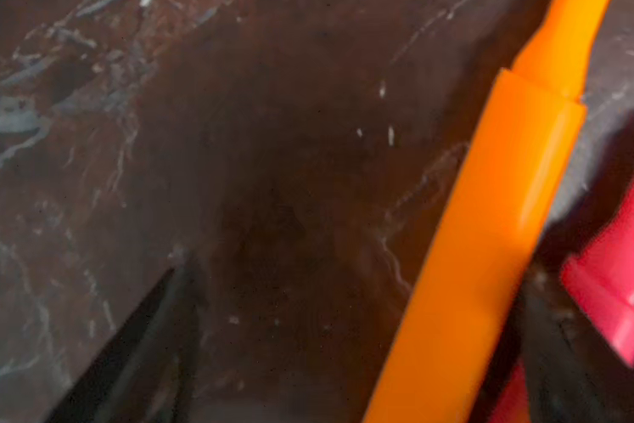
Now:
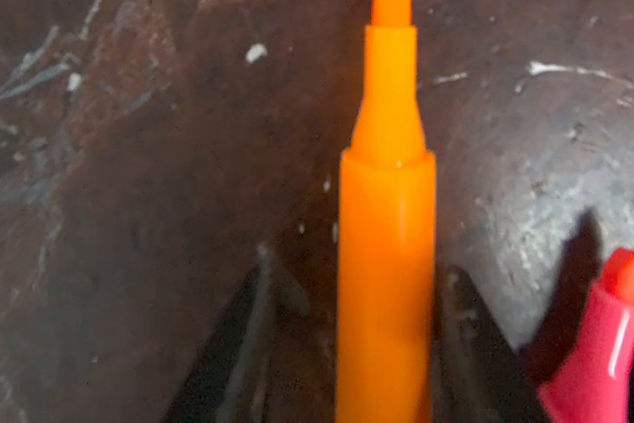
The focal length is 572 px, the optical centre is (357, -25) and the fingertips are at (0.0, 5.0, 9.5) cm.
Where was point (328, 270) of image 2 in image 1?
[385, 173]
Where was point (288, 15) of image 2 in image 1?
out of view
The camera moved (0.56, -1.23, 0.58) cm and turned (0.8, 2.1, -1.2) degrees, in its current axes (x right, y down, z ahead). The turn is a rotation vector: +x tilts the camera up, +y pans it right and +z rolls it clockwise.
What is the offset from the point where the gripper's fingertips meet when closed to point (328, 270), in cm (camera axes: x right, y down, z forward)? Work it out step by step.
Match in image 1: (385, 173)
Lens distortion: small
Corrected for the turn = (385, 173) rotated by (-0.8, -2.1, 1.2) degrees = (360, 182)
Shift in y = 182 - 270 = -88 px
Pixels from centre = 182 - (-25) = 207 px
Depth = (focal length * move down - pixels from centre * move ahead) / shift = (572 * (-1.23) - 207 * 0.58) / (-88) = (-703.56 - 120.06) / (-88) = -823.62 / (-88) = 9.4 cm
Right of the camera ≈ -0.5 cm
Down from the camera ≈ 4.5 cm
Offset = (right, down, depth) - fingertips = (-0.5, 4.5, 9.4) - (0.0, 5.0, 9.5) = (-0.5, -0.5, -0.1) cm
Would closing now pinch that exact spot? yes
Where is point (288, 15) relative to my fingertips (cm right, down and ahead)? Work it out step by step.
Match in image 1: out of view, so can't triangulate
Depth by eye ≈ 9.7 cm
Right of the camera = (x - centre x) * depth / focal length = (288 - 357) * 9.7 / 572 = -1.2 cm
Down from the camera = (y - centre y) * depth / focal length = (15 - (-25)) * 9.7 / 572 = 0.7 cm
Offset = (right, down, depth) - fingertips = (-1.2, 0.7, 9.7) - (0.0, 5.0, 9.5) = (-1.2, -4.3, 0.2) cm
Would closing now pinch that exact spot? no
